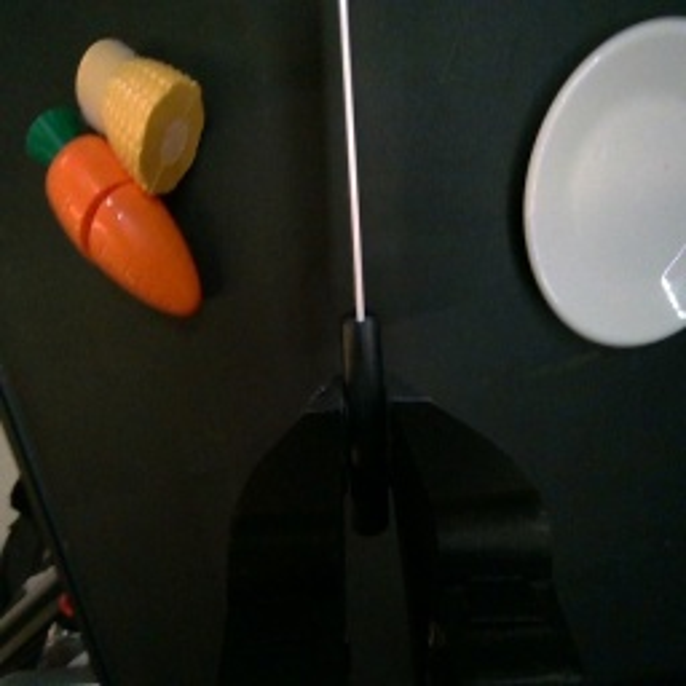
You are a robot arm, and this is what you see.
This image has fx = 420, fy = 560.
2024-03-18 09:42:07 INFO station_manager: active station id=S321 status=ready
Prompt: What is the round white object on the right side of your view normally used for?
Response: It is normally used for holding or serving food.

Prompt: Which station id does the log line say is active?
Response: The active station id is S321.

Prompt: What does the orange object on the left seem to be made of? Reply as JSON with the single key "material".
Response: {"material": "plastic"}

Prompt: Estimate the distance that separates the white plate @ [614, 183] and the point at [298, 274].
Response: 13.5 centimetres

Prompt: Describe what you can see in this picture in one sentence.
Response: A black gripper holds a thin, light-coloured blade or rod with a black handle over a dark surface, with a toy carrot and a toy piece of corn on the left and a white dish on the right.

